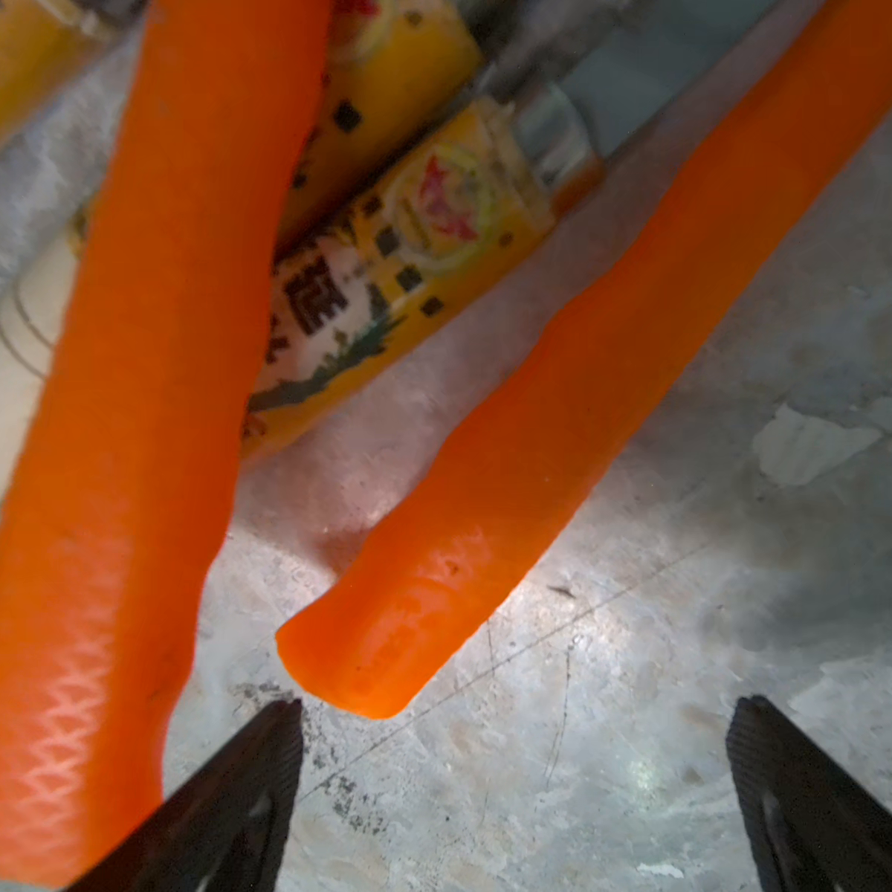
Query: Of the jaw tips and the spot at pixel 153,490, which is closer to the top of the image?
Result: the spot at pixel 153,490
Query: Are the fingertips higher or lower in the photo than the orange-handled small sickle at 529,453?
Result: lower
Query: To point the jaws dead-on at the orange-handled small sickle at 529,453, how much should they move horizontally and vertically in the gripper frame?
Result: right: 0.3 cm; up: 5.0 cm
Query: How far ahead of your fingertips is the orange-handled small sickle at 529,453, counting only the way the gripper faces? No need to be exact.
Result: roughly 1 centimetre
